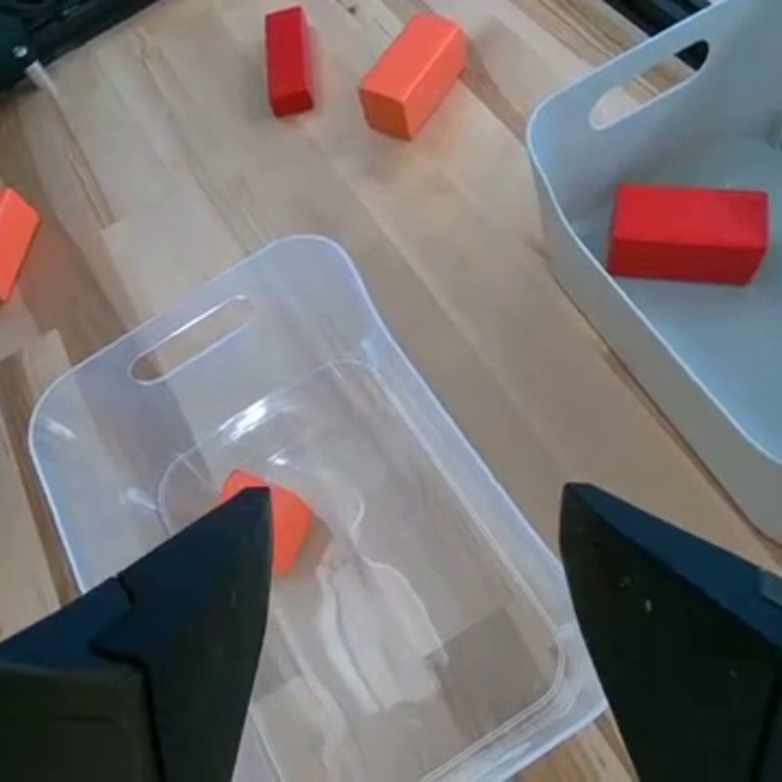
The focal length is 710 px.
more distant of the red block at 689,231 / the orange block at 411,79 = The orange block.
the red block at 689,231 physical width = 0.038 metres.
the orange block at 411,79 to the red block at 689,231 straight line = 0.167 metres.
